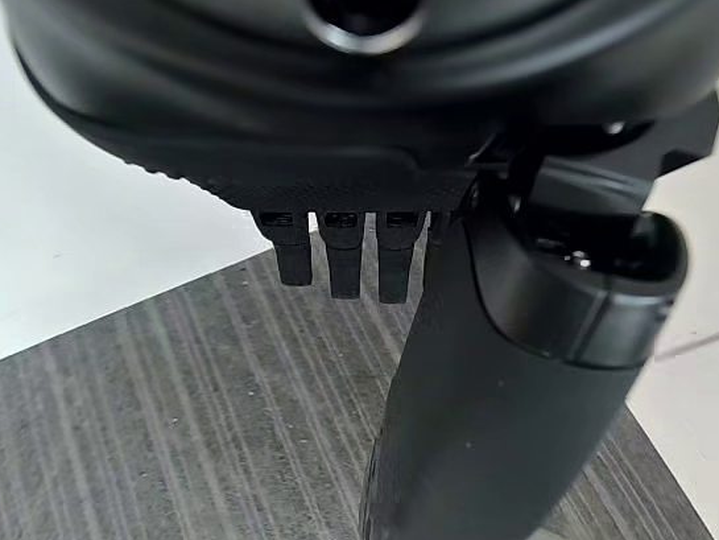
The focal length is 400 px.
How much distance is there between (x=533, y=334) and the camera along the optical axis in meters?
0.062

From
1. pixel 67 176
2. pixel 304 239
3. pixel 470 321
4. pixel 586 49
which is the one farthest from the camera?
pixel 67 176

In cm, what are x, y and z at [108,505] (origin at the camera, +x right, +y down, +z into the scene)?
(-31.6, 29.7, 50.8)

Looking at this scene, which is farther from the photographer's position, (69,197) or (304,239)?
(69,197)

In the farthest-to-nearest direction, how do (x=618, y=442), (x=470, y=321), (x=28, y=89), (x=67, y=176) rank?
(x=618, y=442), (x=67, y=176), (x=28, y=89), (x=470, y=321)

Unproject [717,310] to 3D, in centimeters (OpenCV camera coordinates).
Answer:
(36.9, 4.2, 39.4)

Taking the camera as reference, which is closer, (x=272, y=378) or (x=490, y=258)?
(x=490, y=258)

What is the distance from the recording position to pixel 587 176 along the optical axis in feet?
0.188

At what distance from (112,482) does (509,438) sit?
611 millimetres

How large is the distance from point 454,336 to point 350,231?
0.222ft

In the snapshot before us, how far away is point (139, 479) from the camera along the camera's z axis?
0.518 metres

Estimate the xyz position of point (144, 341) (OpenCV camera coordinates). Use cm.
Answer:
(-30.7, 10.2, 58.4)

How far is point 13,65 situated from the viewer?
0.309m

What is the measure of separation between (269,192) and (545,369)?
0.058 m

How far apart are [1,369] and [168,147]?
71.0cm

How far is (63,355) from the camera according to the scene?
0.577m

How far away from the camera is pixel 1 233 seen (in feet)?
1.424

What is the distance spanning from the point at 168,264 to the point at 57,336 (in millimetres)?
187

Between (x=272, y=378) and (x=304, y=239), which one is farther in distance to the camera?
(x=272, y=378)

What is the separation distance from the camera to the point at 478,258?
66 mm

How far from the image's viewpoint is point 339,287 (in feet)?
0.556

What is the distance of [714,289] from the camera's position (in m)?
0.389

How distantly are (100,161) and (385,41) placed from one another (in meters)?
0.449
